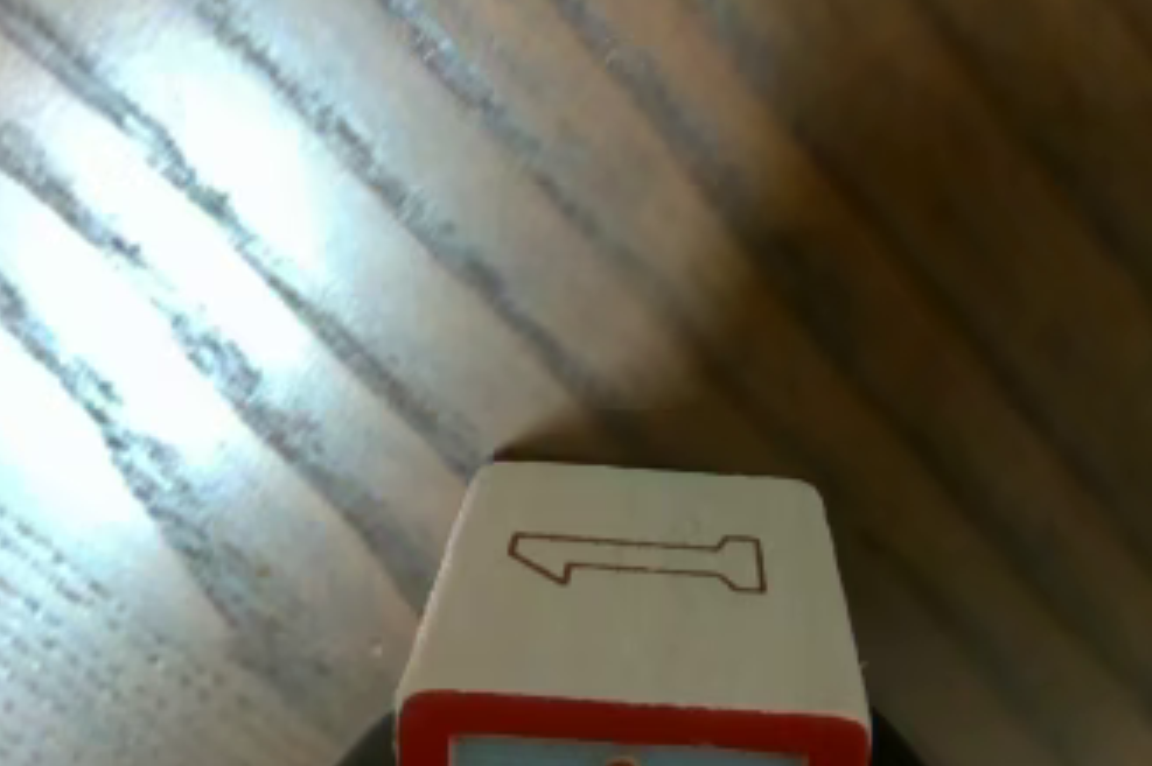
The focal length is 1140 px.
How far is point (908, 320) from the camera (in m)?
0.091
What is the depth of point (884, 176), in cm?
8.6
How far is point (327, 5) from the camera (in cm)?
8.4
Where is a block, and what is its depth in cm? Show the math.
Pixel: (632, 711)
Edges: (397, 731), (866, 731)
Apparent span = 866 - 397 = 469 px
Actual span ≈ 2.9 cm
Distance from the camera = focal length * actual span / apparent span = 1140 * 2.9 / 469 = 7.0 cm
